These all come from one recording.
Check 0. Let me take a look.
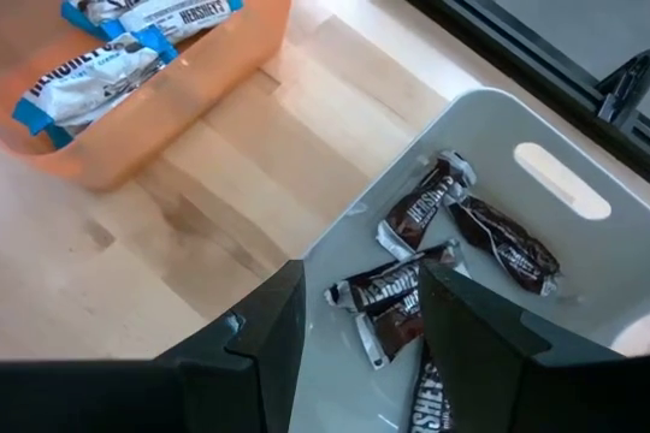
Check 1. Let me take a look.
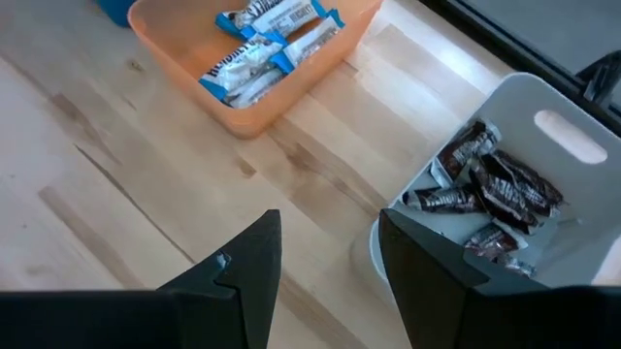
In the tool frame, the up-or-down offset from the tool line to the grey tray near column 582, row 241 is 8.1 cm down.
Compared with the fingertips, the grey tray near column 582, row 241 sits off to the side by 20.3 cm to the right.
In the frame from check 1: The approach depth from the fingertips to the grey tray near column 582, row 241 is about 11.3 cm.
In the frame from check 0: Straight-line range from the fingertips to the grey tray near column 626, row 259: 16.6 cm.
